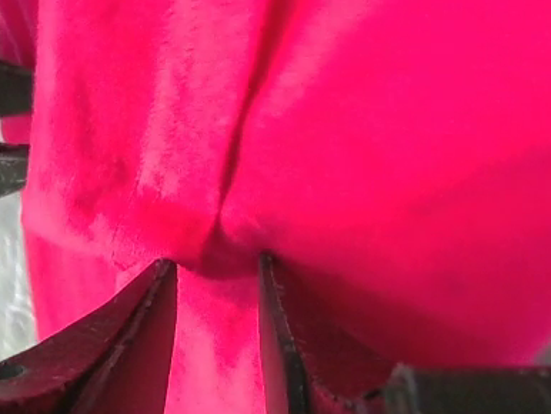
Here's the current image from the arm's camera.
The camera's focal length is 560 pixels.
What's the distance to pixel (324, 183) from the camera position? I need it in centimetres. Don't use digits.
Eleven centimetres.
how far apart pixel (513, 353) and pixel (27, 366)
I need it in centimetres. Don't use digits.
Eight centimetres.
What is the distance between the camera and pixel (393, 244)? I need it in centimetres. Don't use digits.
Eleven centimetres.
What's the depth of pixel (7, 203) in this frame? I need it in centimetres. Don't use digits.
Twenty-nine centimetres.
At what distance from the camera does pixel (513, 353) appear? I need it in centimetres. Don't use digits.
Ten centimetres.
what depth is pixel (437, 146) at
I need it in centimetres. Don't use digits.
Ten centimetres.
